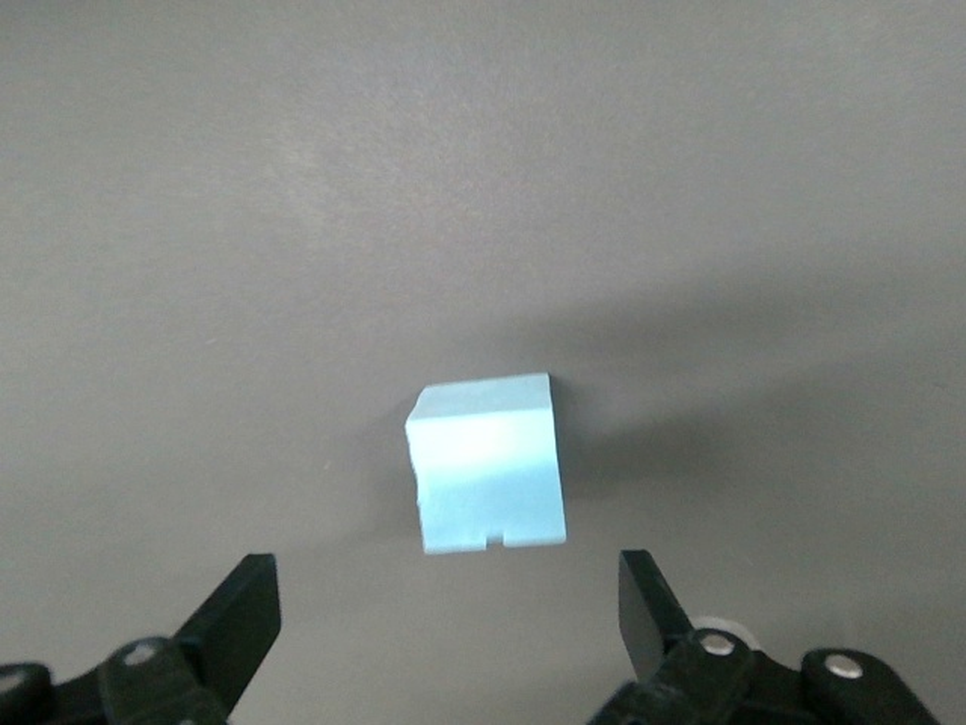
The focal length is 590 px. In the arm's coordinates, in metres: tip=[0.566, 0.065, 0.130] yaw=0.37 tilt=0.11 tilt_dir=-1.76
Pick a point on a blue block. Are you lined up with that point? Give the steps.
Blue block: pixel (480, 434)
Going straight down, the gripper lands at: (472, 492)
Error right in the picture: about 0.004 m
Error up in the picture: about 0.023 m
Picture right, in the arm's axes = (cos(yaw), sin(yaw)) = (cos(0.37), sin(0.37)) = (0.932, 0.362)
Picture up, in the arm's axes = (-sin(yaw), cos(yaw)) = (-0.362, 0.932)
Move = error right * picture right + error up * picture up = 0.004 * (0.932, 0.362) + 0.023 * (-0.362, 0.932) = (-0.005, 0.023) m
Goal = tip + move = (0.566, 0.065) + (-0.005, 0.023) = (0.561, 0.088) m
Length of the move = sqrt((-0.005)^2 + 0.023^2) = 0.024 m
Lined up (within 0.02 m)? 0.024 >= 0.02, so no
